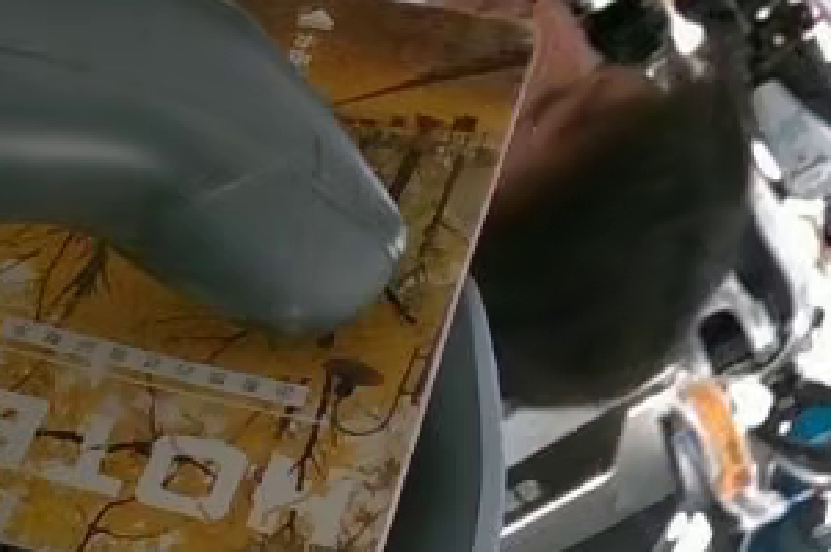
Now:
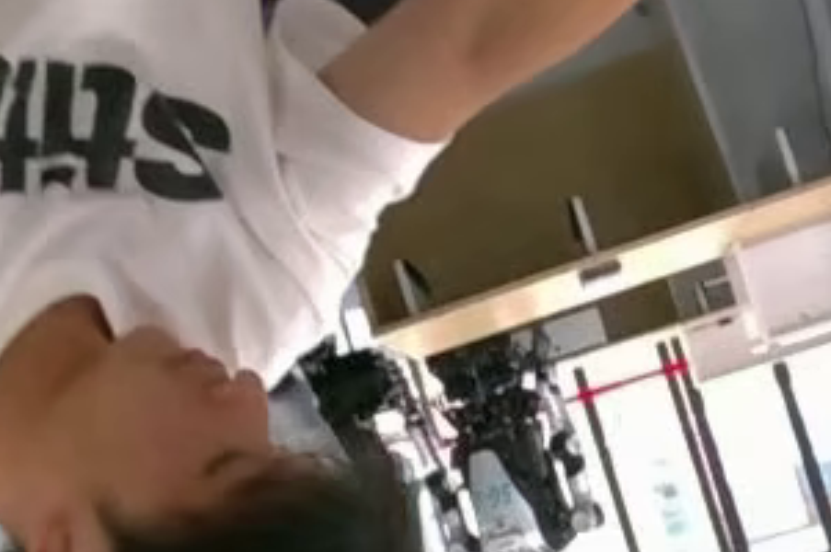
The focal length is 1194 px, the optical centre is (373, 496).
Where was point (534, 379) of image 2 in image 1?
out of view
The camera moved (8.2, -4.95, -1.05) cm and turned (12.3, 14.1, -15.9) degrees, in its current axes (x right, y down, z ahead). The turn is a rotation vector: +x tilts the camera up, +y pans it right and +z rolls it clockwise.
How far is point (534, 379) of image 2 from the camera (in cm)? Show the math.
Match in image 1: out of view, so can't triangulate
Estimated depth ≈ 460.5 cm
